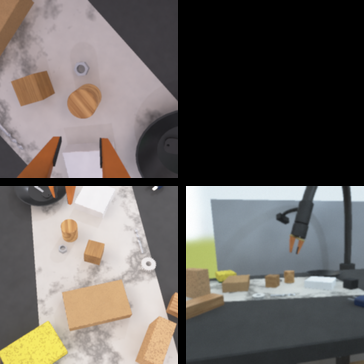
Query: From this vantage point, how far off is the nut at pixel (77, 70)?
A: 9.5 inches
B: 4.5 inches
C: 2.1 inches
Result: A
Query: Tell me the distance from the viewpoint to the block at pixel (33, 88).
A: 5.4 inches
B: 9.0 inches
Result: B
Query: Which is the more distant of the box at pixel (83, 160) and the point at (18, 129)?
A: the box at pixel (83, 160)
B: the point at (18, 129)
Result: B
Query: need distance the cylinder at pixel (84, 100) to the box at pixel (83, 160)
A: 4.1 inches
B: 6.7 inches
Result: A
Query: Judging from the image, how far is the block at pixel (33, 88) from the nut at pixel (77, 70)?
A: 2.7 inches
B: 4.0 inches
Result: A
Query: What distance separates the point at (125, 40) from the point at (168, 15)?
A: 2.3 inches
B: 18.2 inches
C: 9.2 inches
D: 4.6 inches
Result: A
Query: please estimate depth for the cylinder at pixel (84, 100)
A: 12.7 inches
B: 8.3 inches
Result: B
